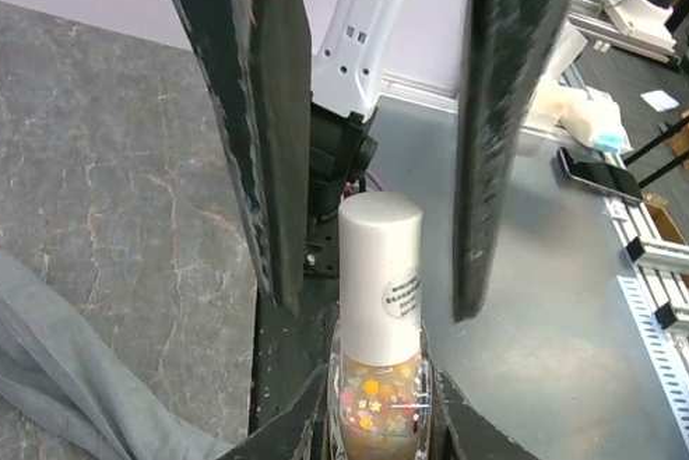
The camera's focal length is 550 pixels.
Does the nail polish bottle at [379, 365] fail to be farther from the lens than the grey sleeve at [4, 325]?
Yes.
If a flashlight at the white cap at [379, 223] were aimed straight at the grey sleeve at [4, 325], which way across the photo would its beam point, left or right?
Left.
Camera's view: is rightward or leftward the way to push the grey sleeve at [4, 325] so it ends up touching the white cap at [379, 223]?
Rightward.
